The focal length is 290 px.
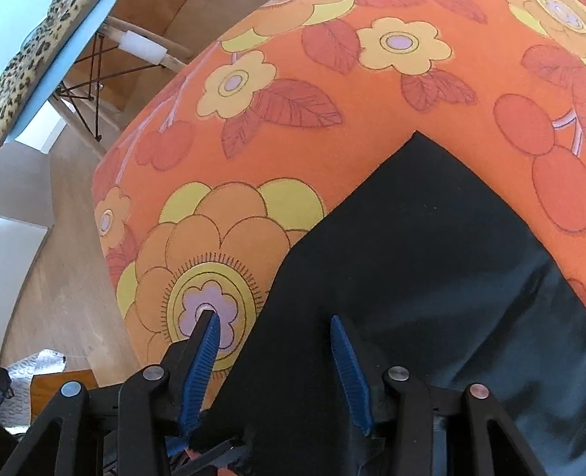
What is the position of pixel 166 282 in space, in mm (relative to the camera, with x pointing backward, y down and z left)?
(-167, 28, 80)

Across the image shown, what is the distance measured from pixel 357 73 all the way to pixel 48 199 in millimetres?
1321

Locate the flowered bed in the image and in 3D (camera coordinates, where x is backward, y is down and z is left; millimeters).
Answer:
(294,92), at (-165, -93, -2)

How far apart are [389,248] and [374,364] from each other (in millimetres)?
56

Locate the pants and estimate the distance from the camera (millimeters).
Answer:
[409,255], 119 millimeters

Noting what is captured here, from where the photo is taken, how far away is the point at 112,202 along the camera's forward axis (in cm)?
21.1

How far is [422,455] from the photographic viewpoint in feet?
0.148

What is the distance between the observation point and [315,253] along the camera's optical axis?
0.437 feet

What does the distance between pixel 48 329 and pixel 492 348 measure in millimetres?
1278

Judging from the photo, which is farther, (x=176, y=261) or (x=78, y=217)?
(x=78, y=217)

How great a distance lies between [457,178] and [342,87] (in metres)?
0.087

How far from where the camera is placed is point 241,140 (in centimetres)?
17.1

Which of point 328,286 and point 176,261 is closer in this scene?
point 328,286

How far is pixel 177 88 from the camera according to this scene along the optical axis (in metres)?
0.215

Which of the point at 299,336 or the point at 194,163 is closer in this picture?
the point at 299,336

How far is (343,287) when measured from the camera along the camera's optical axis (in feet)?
0.411

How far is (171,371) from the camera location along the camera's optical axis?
7.5cm

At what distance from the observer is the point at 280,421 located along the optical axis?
0.385 ft

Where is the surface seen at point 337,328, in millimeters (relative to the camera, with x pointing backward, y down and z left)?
(-108, 36, -18)
